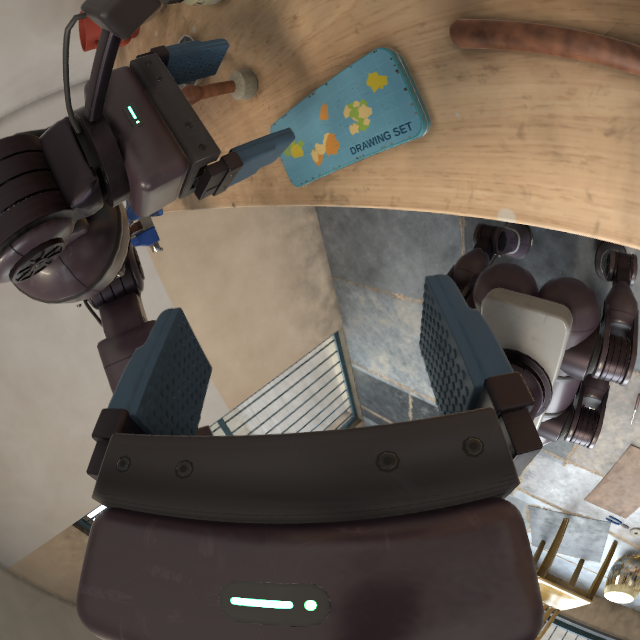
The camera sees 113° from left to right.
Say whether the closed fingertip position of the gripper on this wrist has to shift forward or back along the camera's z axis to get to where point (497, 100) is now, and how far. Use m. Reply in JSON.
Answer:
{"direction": "forward", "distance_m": 0.031}

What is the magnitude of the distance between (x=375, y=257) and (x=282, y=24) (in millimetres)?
1375

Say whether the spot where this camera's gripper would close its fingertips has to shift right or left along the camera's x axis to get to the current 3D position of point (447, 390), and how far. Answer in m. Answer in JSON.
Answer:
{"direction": "right", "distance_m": 0.048}

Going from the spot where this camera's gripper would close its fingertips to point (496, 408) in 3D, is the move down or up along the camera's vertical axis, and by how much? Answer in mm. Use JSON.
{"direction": "down", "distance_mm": 18}

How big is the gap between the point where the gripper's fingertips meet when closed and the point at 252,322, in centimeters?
153.8

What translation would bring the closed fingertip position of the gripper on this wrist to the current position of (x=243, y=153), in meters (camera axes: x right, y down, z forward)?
(-0.042, -0.107, 0.050)

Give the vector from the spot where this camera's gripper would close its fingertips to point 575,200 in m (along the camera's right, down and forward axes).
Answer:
(0.176, -0.083, 0.029)

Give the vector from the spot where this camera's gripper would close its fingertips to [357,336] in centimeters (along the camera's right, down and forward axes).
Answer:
(24.4, 10.2, 192.3)

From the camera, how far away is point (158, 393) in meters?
0.10

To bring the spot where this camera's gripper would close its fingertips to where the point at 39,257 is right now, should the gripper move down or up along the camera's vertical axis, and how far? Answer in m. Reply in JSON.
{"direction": "up", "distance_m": 0.037}

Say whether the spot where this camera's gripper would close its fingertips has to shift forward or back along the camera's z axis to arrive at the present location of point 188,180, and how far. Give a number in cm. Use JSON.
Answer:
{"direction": "forward", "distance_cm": 4.7}

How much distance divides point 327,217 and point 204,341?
2.935 ft

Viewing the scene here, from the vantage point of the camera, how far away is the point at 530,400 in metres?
0.07

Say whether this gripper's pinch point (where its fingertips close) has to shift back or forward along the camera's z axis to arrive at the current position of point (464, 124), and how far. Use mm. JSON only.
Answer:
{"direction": "forward", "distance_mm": 60}

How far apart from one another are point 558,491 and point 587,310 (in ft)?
5.16

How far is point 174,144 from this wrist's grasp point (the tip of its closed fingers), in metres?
0.13

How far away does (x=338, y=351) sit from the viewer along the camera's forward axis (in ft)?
7.28

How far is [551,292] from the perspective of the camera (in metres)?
0.52

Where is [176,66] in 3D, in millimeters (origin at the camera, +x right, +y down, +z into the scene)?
(-104, -183, 169)

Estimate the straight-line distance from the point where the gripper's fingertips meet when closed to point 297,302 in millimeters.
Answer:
1676
